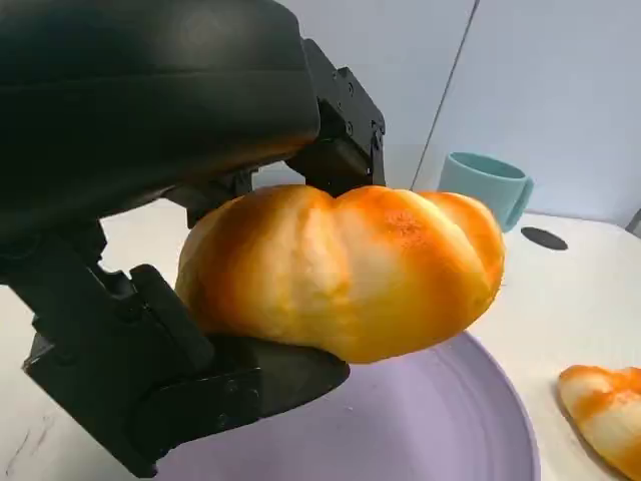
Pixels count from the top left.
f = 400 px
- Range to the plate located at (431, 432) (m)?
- Roughly 0.217 meters.
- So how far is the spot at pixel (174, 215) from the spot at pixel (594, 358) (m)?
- Roughly 0.388 meters.
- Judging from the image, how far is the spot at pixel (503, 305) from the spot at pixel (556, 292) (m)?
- Roughly 0.081 meters.
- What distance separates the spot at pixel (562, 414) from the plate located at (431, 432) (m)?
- Roughly 0.107 meters.
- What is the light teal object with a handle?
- It is a mug.
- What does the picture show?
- A black gripper holds a golden-brown bread roll over a purple plate on a white table, with a teal mug and another piece of bread nearby.
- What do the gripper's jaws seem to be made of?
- Black plastic or metal
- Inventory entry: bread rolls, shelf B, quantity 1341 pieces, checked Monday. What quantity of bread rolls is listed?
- The listed quantity is 1341 pieces.
